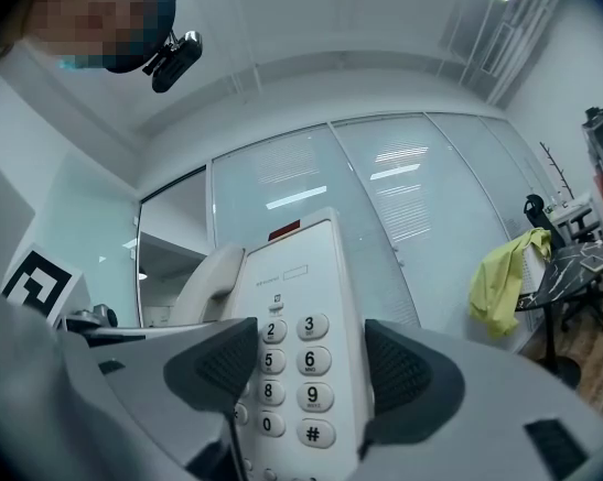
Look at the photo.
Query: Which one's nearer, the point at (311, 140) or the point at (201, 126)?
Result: the point at (311, 140)
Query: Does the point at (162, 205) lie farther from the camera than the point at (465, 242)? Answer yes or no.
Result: yes
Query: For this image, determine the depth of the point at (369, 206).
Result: 1005mm
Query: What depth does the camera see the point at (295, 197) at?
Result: 1092mm
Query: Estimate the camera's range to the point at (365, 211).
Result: 999mm
